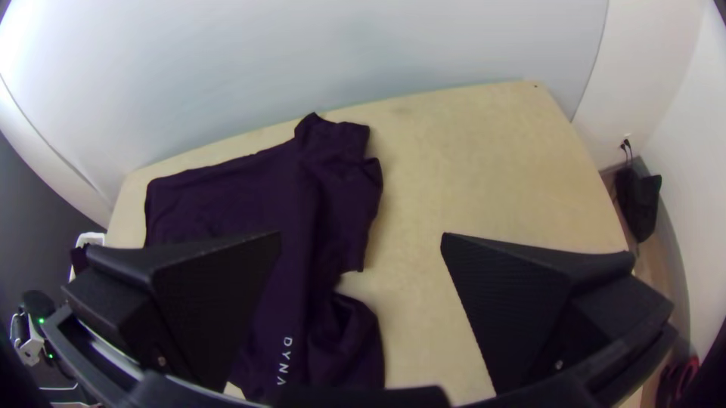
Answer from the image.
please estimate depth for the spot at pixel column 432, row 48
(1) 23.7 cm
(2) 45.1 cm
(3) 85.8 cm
(2) 45.1 cm
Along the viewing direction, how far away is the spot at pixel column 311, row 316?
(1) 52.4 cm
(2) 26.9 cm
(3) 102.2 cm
(2) 26.9 cm
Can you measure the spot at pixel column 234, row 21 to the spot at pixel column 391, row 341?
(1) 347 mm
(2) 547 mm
(2) 547 mm
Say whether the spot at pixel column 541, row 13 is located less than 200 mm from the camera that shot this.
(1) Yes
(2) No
(2) No
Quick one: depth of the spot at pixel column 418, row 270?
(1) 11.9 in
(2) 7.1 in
(1) 11.9 in
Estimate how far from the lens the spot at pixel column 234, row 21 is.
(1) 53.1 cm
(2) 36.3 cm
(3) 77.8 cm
(2) 36.3 cm
